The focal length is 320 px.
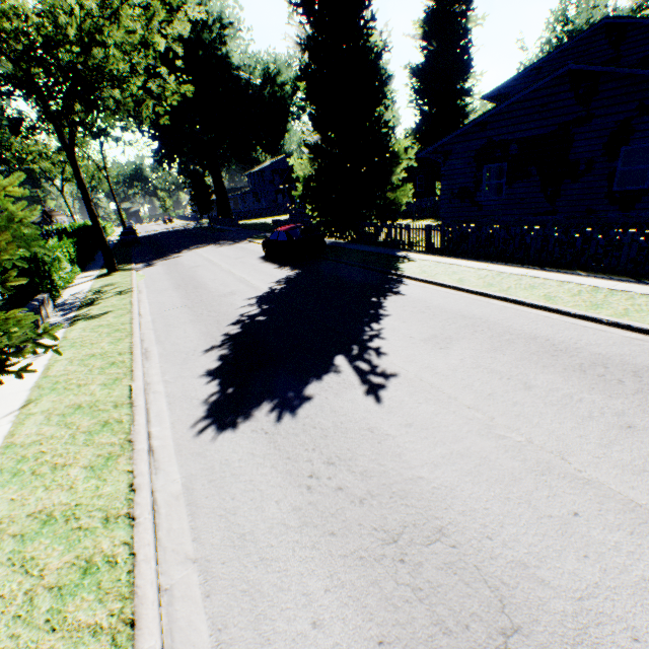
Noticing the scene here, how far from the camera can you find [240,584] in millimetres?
3025

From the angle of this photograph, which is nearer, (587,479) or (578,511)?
(578,511)

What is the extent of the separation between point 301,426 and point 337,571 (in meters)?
2.12

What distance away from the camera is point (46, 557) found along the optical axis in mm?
3373

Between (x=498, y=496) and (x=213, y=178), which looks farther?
(x=213, y=178)

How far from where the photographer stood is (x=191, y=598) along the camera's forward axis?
2.97m

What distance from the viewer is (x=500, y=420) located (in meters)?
4.58

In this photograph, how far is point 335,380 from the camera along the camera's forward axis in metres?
6.02

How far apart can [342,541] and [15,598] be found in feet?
10.2

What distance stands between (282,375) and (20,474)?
160 inches

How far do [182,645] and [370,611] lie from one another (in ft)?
5.15

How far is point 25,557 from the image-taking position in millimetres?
3400

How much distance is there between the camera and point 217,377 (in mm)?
6664

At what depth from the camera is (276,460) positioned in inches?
172

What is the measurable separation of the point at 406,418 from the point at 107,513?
13.0ft

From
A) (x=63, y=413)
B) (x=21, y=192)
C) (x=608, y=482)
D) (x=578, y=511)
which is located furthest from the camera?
(x=63, y=413)

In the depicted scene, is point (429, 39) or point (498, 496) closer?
point (498, 496)

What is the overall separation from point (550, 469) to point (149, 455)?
5294mm

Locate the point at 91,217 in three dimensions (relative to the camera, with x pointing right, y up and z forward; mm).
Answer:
(-13402, 6161, 18688)

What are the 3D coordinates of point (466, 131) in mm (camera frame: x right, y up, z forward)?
(6884, 9334, 15680)

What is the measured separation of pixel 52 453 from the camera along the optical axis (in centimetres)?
488

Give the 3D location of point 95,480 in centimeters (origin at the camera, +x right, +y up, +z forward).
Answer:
(-302, -206, 429)

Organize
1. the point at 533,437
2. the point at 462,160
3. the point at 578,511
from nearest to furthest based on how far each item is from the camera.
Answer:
the point at 578,511, the point at 533,437, the point at 462,160
